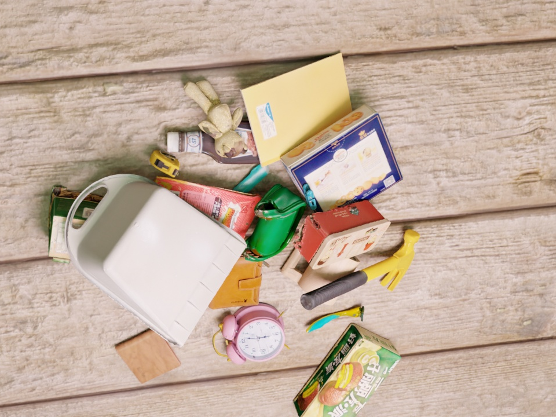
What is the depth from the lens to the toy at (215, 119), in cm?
92.0
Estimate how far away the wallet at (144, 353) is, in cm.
112.4
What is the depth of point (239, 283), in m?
1.050
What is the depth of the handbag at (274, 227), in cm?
98.1
